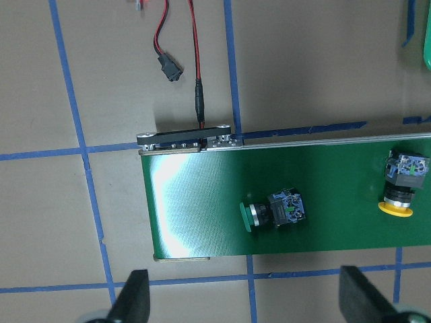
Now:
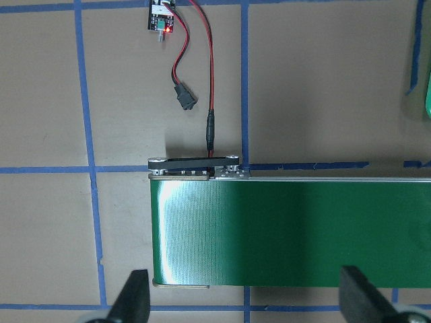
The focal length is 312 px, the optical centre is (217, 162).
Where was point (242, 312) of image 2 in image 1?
[246, 281]
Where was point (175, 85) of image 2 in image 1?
[158, 56]
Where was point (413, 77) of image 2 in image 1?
[410, 26]
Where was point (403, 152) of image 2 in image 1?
[401, 108]
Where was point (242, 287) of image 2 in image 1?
[244, 256]
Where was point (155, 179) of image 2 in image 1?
[146, 154]
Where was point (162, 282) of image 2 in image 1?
[163, 257]
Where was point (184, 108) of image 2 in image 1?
[170, 79]
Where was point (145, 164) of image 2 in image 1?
[135, 141]
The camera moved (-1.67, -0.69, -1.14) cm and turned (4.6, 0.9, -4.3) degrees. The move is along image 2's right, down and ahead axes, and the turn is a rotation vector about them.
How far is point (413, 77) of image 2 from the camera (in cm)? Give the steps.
Same point in image 1: (410, 26)
Lens distortion: small
With the camera's turn undone = (410, 26) rotated by (-4.6, -0.9, 4.3) degrees = (406, 70)
Disparity in x = 406 - 413 = -7 px, too small to triangulate
Depth by eye: about 44.7 cm
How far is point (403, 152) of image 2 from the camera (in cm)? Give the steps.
Same point in image 1: (401, 108)
Lens distortion: small
With the camera's turn undone = (401, 108) rotated by (-4.6, -0.9, 4.3) degrees = (395, 147)
Disparity in x = 395 - 403 = -8 px, too small to triangulate
Depth by eye: about 46.5 cm
